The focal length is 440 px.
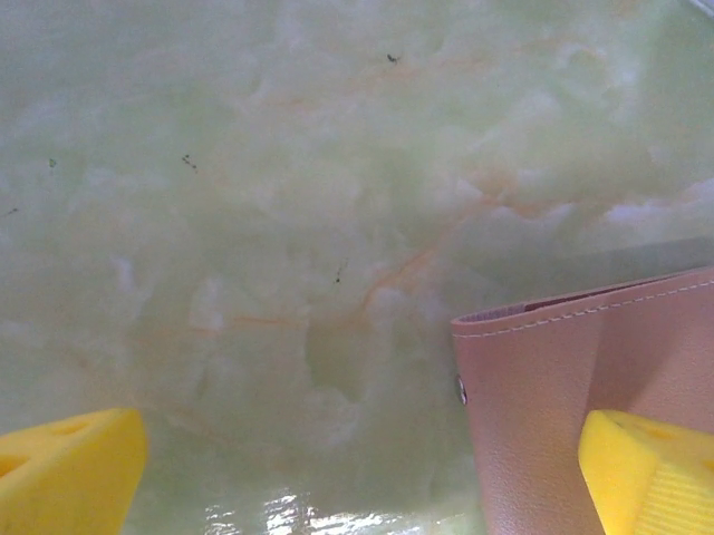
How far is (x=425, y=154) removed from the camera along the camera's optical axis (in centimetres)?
10.5

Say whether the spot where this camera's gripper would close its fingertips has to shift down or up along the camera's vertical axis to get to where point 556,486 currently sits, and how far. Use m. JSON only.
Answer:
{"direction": "down", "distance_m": 0.022}

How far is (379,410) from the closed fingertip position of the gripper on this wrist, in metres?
0.011

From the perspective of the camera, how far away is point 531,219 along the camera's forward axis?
0.109 metres

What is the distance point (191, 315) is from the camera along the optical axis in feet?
0.326

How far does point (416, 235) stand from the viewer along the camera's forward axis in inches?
4.14

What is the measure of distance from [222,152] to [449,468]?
0.093 m

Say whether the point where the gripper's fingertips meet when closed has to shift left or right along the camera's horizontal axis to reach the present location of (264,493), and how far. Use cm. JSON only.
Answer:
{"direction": "left", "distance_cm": 2.3}

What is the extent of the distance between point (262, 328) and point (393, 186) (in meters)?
0.045

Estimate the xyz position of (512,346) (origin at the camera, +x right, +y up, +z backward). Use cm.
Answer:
(3.7, -1.9, -10.4)

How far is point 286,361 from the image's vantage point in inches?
4.01

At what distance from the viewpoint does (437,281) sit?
10.6 centimetres

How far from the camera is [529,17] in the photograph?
0.354 feet

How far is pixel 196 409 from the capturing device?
100 mm

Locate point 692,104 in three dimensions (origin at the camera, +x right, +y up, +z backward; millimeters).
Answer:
(87, 43, -113)

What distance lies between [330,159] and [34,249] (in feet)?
0.225

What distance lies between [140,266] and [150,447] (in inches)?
1.61

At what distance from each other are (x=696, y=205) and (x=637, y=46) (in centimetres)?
4.4

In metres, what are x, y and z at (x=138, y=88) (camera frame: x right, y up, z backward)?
(-0.049, 0.040, -0.097)

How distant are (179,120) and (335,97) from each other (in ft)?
0.118

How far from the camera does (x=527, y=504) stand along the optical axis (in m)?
0.102

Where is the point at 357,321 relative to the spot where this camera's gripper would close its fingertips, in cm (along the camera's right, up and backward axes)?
(-0.1, 1.7, -0.9)
